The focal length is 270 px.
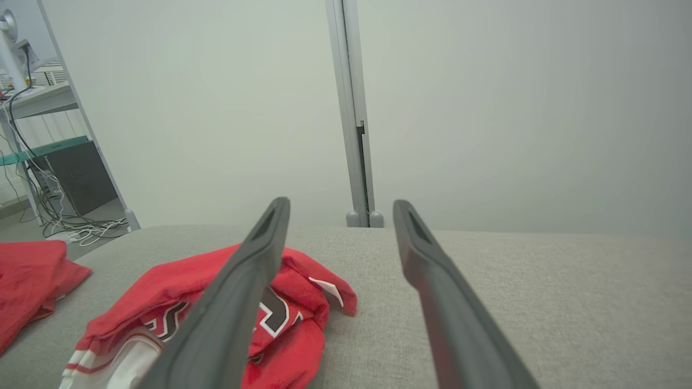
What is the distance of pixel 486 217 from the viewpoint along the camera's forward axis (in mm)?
676

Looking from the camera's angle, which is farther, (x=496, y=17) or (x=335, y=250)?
(x=496, y=17)

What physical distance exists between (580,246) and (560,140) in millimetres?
316

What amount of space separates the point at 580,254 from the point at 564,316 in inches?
5.09

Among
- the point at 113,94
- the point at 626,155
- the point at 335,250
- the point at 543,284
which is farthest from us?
the point at 113,94

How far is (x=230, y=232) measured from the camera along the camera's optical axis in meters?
0.51

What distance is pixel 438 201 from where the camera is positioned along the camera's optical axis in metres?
0.70

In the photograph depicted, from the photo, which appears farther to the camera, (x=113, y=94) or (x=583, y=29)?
(x=113, y=94)

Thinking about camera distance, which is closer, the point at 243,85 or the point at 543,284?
the point at 543,284

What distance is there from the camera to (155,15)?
0.71m

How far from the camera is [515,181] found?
61.9 cm

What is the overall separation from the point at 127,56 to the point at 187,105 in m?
0.24

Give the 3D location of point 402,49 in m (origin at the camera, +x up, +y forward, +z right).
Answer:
(0.313, 0.577, 0.125)

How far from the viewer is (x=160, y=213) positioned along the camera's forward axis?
1047mm

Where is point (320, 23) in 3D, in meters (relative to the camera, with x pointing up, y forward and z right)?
(0.389, 0.603, -0.056)

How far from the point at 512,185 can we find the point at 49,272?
87.4 centimetres

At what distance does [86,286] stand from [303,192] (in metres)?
0.52

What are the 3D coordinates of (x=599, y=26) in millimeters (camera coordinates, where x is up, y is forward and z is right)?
(306, 460, 469)

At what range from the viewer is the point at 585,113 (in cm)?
52.3

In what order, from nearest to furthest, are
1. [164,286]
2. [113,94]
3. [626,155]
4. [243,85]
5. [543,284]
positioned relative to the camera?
1. [164,286]
2. [543,284]
3. [626,155]
4. [243,85]
5. [113,94]

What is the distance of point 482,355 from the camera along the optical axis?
55 millimetres

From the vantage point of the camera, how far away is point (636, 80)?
1.557 feet

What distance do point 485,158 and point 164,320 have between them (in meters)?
0.65
